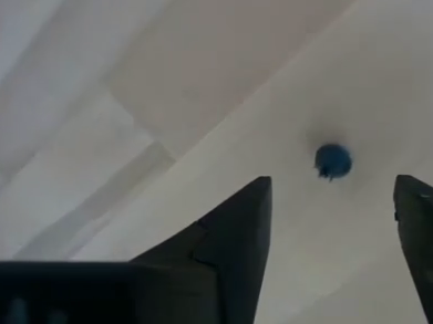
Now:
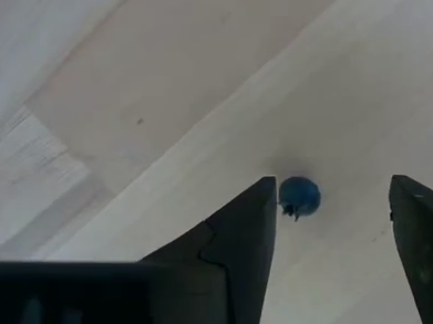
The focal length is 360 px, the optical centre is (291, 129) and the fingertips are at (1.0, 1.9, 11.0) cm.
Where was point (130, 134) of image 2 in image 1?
[187, 107]
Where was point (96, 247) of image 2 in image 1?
[159, 205]
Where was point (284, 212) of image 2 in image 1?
[319, 175]
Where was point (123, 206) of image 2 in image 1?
[182, 170]
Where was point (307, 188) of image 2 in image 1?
[340, 154]
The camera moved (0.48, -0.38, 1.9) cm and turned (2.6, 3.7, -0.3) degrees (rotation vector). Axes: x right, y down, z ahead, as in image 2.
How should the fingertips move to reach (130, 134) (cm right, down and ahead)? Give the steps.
Match in image 1: (187, 107)
Lens distortion: small
Corrected for the turn = (187, 107) rotated by (-2.6, -3.7, 0.3) degrees = (162, 122)
Disparity in x = 162 − 130 = 32 px
Pixels from centre = 162 − 291 = -129 px
Depth = (focal length × move right − pixels from centre × move ahead) / disparity = (360 × 0.48 − (-129) × 1.9) / 32 = (172.8 − (-245.1)) / 32 = 417.9 / 32 = 13.1 cm
Right of the camera = (x − centre x) × depth / focal length = (130 − 291) × 13.1 / 360 = -5.9 cm
Down from the camera = (y − centre y) × depth / focal length = (134 − 129) × 13.1 / 360 = 0.2 cm
From the fingertips = (right, down, depth) − fingertips = (-5.9, 0.2, 13.1) − (1.0, 1.9, 11.0) = (-6.9, -1.7, 2.1) cm
Between the fingers? no
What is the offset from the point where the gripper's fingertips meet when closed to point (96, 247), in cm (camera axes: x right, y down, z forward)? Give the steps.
Match in image 1: (159, 205)
Lens distortion: small
Corrected for the turn = (159, 205) rotated by (-2.6, -3.7, 0.3) degrees = (130, 224)
Disparity in x = 130 − 96 = 34 px
Pixels from centre = 130 − 291 = -161 px
Depth = (focal length × move right − pixels from centre × move ahead) / disparity = (360 × 0.48 − (-161) × 1.9) / 34 = (172.8 − (-305.9)) / 34 = 478.7 / 34 = 14.1 cm
Right of the camera = (x − centre x) × depth / focal length = (96 − 291) × 14.1 / 360 = -7.6 cm
Down from the camera = (y − centre y) × depth / focal length = (247 − 129) × 14.1 / 360 = 4.6 cm
From the fingertips = (right, down, depth) − fingertips = (-7.6, 4.6, 14.1) − (1.0, 1.9, 11.0) = (-8.6, 2.7, 3.1) cm
Between the fingers? no
